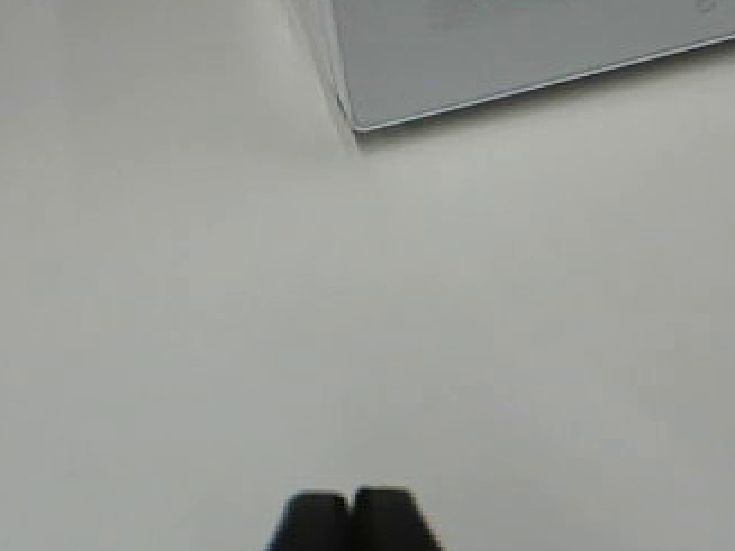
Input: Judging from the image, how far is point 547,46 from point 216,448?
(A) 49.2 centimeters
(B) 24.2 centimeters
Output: B
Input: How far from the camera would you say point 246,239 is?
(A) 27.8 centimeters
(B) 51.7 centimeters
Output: B
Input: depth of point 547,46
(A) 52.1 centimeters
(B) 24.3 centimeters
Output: A
